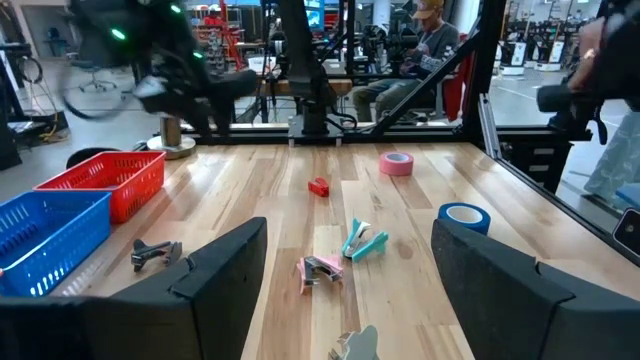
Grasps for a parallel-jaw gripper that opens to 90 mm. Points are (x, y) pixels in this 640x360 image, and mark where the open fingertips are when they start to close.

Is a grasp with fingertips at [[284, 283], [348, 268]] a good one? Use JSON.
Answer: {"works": true}

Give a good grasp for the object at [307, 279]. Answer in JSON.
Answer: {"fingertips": [[289, 274], [351, 273]]}

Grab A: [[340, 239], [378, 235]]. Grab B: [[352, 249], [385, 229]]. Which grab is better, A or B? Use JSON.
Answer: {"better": "A", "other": "finger_hits_object"}

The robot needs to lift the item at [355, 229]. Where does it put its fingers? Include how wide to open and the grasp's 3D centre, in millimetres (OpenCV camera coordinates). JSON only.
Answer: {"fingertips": [[338, 240], [396, 246]], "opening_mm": 69, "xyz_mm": [54, 72, 393]}

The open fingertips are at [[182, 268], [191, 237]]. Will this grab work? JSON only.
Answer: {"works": false, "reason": "slips"}

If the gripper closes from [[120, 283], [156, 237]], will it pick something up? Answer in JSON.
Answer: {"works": true}

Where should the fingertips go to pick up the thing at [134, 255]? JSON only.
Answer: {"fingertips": [[117, 263], [197, 244]]}

